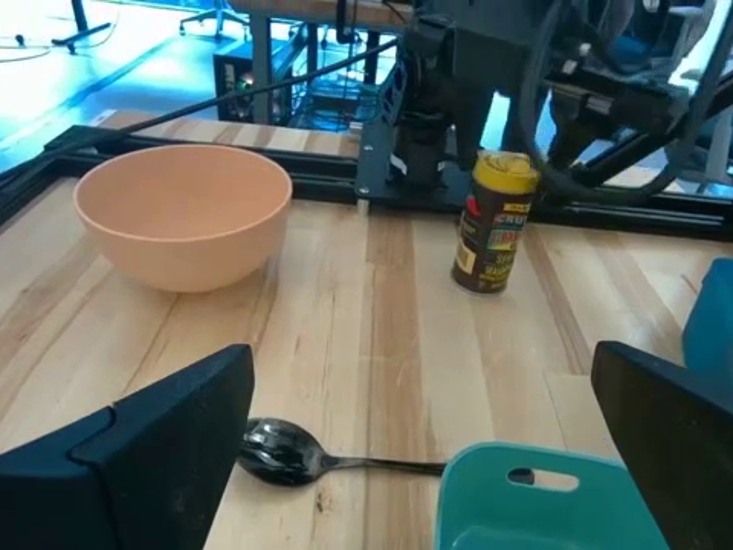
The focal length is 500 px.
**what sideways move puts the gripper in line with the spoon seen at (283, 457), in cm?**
left 6.5 centimetres

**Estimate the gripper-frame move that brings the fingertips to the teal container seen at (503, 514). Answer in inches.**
right 1.9 inches, down 5.4 inches, forward 3.7 inches

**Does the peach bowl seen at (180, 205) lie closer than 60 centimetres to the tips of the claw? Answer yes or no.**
yes

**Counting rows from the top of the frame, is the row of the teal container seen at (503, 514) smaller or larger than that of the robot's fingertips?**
larger

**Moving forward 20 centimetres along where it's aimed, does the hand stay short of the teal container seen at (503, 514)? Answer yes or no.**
no

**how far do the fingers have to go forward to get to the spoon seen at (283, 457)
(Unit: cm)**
about 11.5 centimetres

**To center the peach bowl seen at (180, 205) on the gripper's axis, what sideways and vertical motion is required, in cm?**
left 18.5 centimetres, down 2.8 centimetres

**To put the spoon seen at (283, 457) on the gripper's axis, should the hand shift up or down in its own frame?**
down

